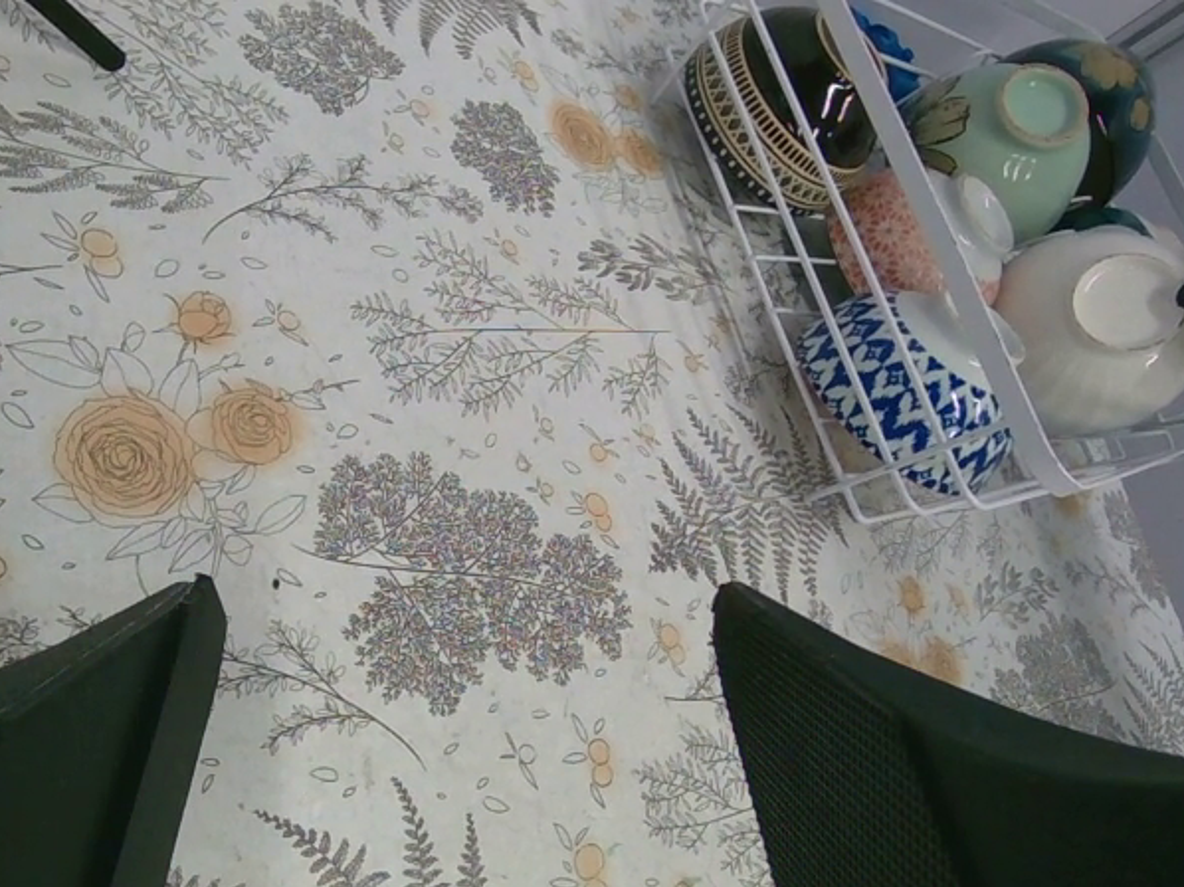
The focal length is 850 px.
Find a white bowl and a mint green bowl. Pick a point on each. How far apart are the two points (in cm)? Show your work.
White bowl: at (1089, 286), depth ≈ 44.9 cm
Mint green bowl: at (996, 119), depth ≈ 48.4 cm
Offset across the image ≈ 10.8 cm
Depth offset = 48.4 - 44.9 = 3.5 cm
Distance = sqrt(offset across the image^2 + depth offset^2) = sqrt(10.8^2 + 3.5^2) = 11.4 cm
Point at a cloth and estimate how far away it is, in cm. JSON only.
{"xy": [280, 311], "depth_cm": 29.4}
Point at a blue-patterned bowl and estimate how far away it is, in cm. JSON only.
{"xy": [955, 385], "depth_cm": 37.7}
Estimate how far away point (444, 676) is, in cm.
28.0
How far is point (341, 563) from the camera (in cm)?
27.4
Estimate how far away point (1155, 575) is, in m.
0.622
